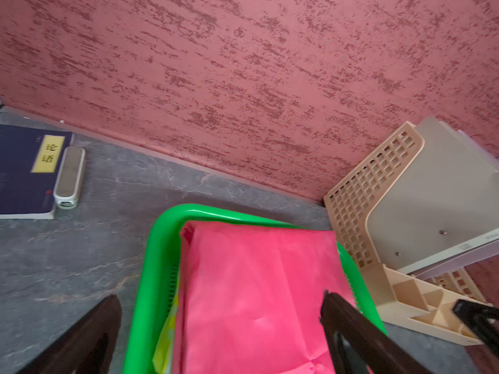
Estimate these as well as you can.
To line up with the blue book near (2, 184), the gripper must shift left.
I need to move sideways to line up with the red cloth near (258, 274), and the move is 4.9 centimeters right.
In this image, the green basket near (162, 255) sits on the gripper's left.
The z-distance from the camera to the red cloth near (258, 274) is 28.2 centimeters.
